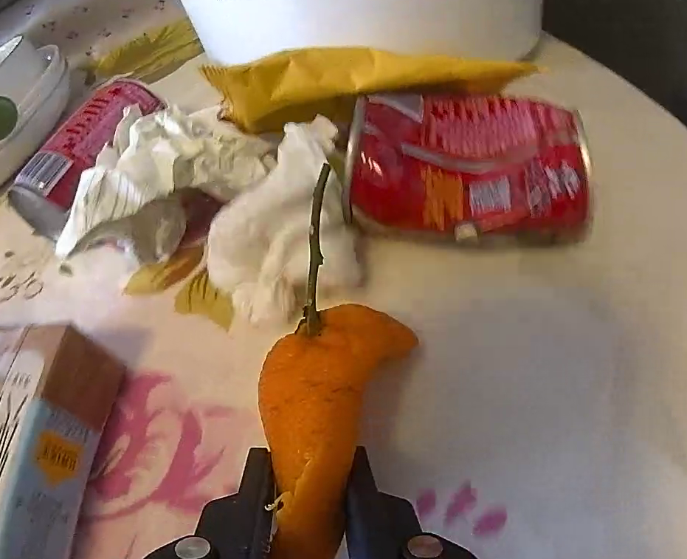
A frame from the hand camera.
Is the distance from the camera to the spot at pixel [572, 461] smaller than the distance from the camera to the yellow wrapper near [365, 77]? Answer: Yes.
Tell me the distance between the light blue carton near [25, 455] and the green stem near [314, 256]. Answer: 10.6 centimeters.
what depth is the spot at pixel [551, 167] at Answer: 12.9 centimeters.
Along the optical axis, what's the offset from the light blue carton near [25, 455] to the spot at pixel [572, 394]? Answer: 2.2 centimeters.
The spot at pixel [239, 319] vs the green stem near [314, 256], which is nearer the lens? Answer: The green stem near [314, 256].
Please compute the straight-line distance between the spot at pixel [572, 461] and the yellow wrapper near [365, 77]. Answer: 13.7 centimeters.
